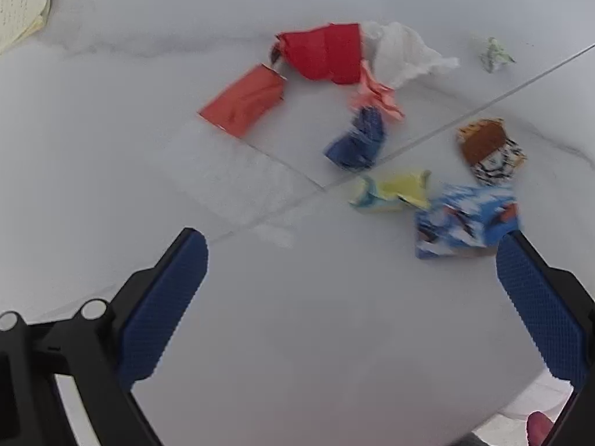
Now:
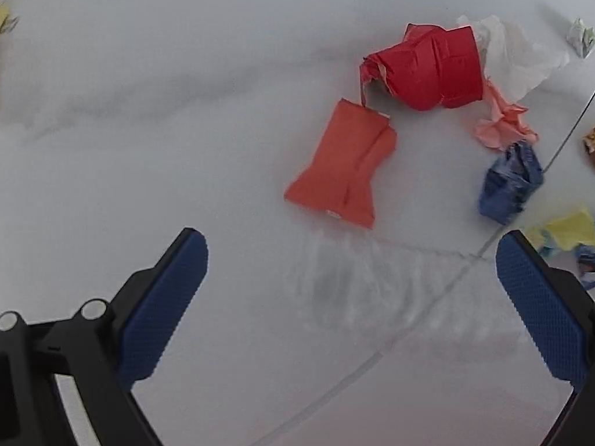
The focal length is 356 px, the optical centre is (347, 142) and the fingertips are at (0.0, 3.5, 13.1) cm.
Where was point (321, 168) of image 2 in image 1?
[224, 98]
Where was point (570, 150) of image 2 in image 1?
[444, 137]
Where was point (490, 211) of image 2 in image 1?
[332, 153]
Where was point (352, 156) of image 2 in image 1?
[244, 93]
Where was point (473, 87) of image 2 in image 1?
[353, 68]
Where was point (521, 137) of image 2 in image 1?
[379, 108]
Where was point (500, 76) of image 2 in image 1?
[390, 69]
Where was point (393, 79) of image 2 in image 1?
[289, 51]
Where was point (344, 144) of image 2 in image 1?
[244, 87]
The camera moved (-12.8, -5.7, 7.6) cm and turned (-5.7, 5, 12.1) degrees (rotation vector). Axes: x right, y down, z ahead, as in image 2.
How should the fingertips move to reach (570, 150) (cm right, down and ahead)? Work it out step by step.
In image 1: (444, 137)
Lens distortion: too large to triangulate
Depth: about 24.6 cm
Right of the camera: about 18.0 cm
Down from the camera: about 0.6 cm
From the fingertips = (right, down, depth) - fingertips = (18.0, 0.6, 24.6) - (0.0, 3.5, 13.1) = (18.0, -2.9, 11.5) cm
Between the fingers? no
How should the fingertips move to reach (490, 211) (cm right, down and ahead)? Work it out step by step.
In image 1: (332, 153)
Lens distortion: small
With the camera's turn undone = (332, 153) rotated by (5.7, -5, -12.1) degrees = (300, 124)
Disparity in x = 300 - 490 = -190 px
Pixels from centre = 300 - 347 = -47 px
Depth = (focal length * move right - pixels from centre * move ahead) / disparity = (356 * (-12.8) - (-47) * 7.6) / (-190) = (-4556.8 - (-357.2)) / (-190) = -4199.6 / (-190) = 22.1 cm
Right of the camera: about 9.5 cm
Down from the camera: about 4.6 cm
From the fingertips = (right, down, depth) - fingertips = (9.5, 4.6, 22.1) - (0.0, 3.5, 13.1) = (9.5, 1.1, 9.0) cm
Between the fingers? no
